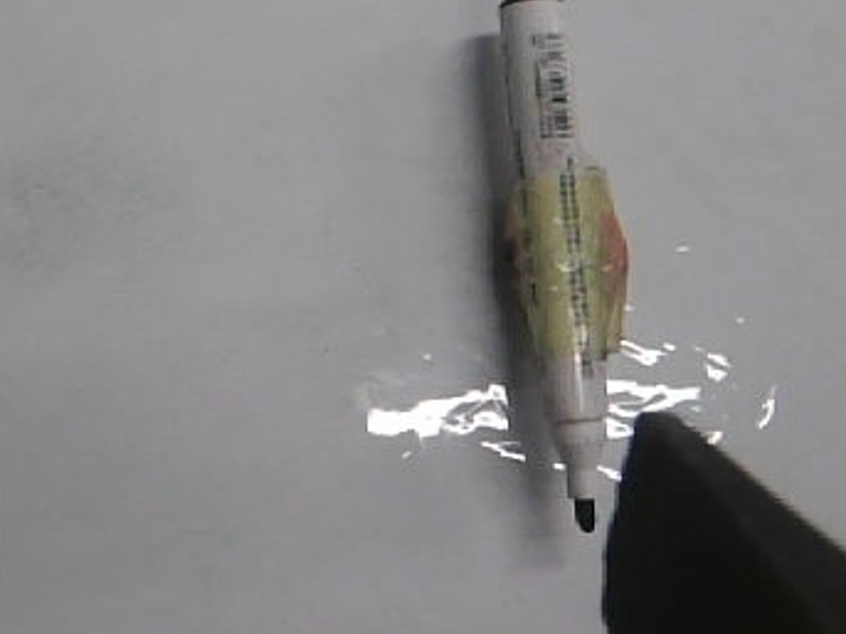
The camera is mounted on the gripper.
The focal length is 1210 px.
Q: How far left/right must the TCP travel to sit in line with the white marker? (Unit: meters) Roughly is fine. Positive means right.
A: 0.06
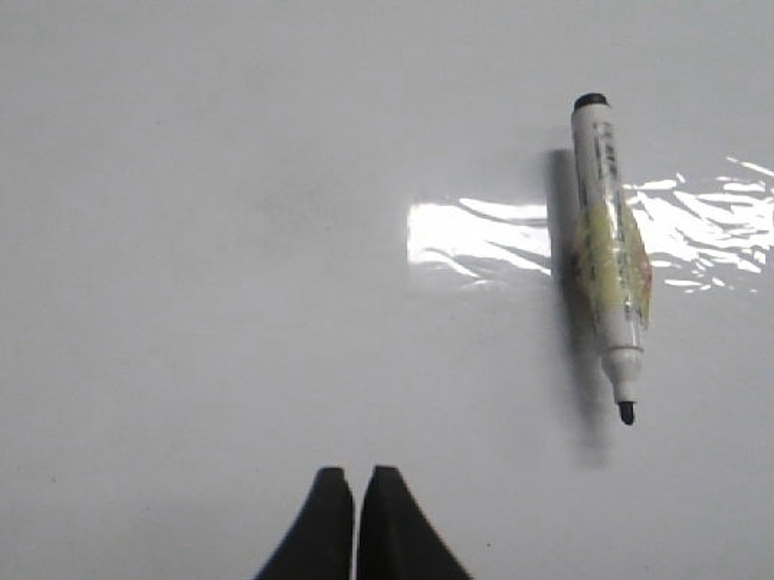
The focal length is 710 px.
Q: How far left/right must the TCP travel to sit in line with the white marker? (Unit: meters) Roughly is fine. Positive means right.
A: 0.09
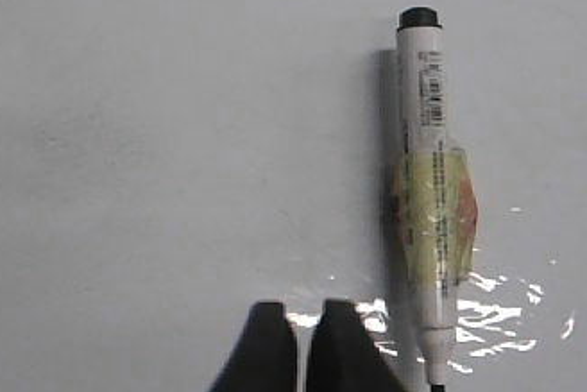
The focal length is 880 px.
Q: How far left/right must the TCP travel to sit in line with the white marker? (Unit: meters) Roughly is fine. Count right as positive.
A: 0.04
